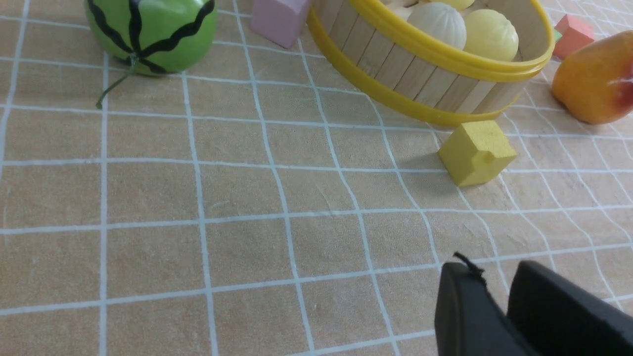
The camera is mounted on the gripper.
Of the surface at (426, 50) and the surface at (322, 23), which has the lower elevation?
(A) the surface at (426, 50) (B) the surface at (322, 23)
B
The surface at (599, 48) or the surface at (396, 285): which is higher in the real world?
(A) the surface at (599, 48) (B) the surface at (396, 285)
A
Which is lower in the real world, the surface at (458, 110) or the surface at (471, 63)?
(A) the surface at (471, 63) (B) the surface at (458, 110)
B
